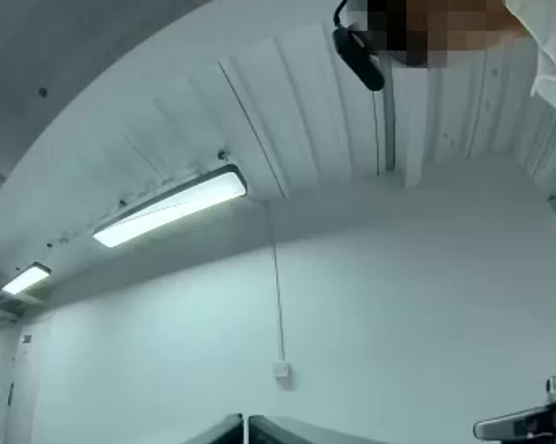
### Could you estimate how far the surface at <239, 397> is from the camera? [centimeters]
115

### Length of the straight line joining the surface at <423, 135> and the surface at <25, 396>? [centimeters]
483

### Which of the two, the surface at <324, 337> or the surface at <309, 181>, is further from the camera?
surface at <309, 181>

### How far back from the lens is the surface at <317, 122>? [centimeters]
154

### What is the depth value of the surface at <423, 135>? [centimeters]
140

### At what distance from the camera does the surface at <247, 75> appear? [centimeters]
130

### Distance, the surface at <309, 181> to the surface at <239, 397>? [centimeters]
156

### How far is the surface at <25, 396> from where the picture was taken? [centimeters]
160

